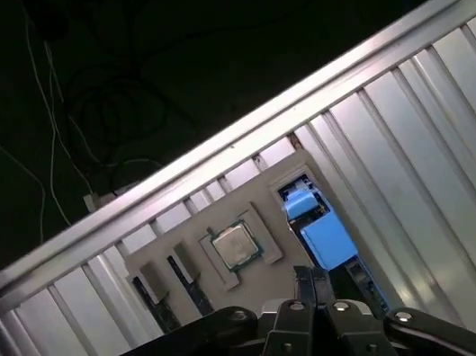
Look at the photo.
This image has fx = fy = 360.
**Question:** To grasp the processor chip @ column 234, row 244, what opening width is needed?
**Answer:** About 0.035 m across.

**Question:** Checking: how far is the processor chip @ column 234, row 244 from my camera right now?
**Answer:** Estimated at 0.327 m.

